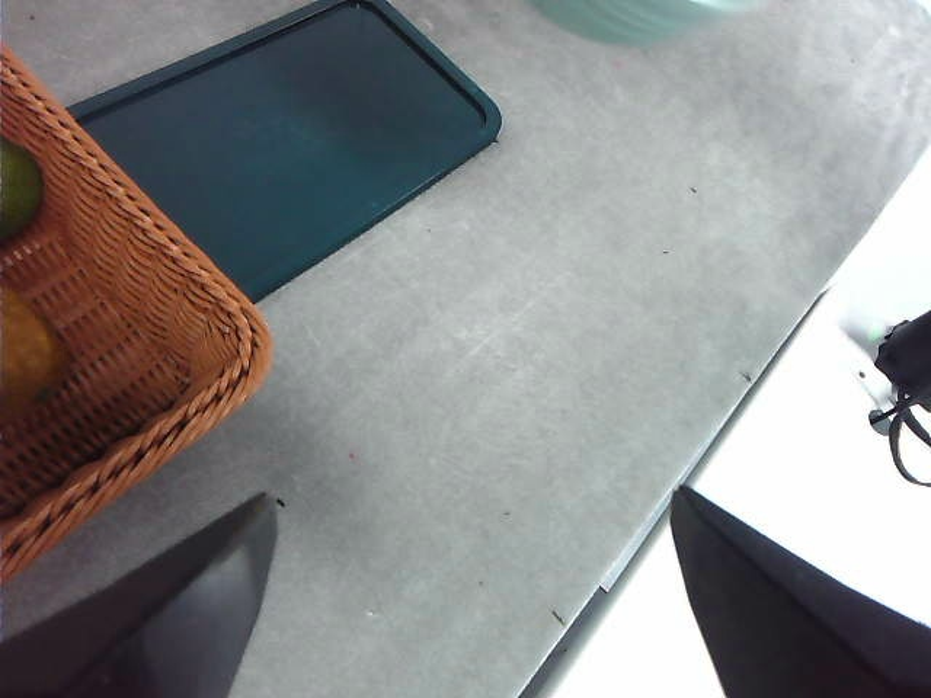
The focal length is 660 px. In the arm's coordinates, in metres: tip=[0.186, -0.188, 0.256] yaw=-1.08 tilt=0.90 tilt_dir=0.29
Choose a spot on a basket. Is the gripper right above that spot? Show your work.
Basket: at (169, 348)
Where the gripper would land: (365, 646)
Offset right in the image ≈ -0.113 m
Offset up in the image ≈ 0.136 m
Image right, in the arm's axes = (cos(yaw), sin(yaw)) = (cos(-1.08), sin(-1.08)) = (0.471, -0.882)
Image up, in the arm's axes = (-sin(yaw), cos(yaw)) = (0.882, 0.471)
Move = offset right * image right + offset up * image up = -0.113 * (0.471, -0.882) + 0.136 * (0.882, 0.471) = (0.067, 0.164) m
Target = tip + move = (0.186, -0.188) + (0.067, 0.164) = (0.253, -0.024) m
Length of the move = sqrt(0.067^2 + 0.164^2) = 0.177 m
Lined up (within 0.02 m)? 0.177 >= 0.02, so no
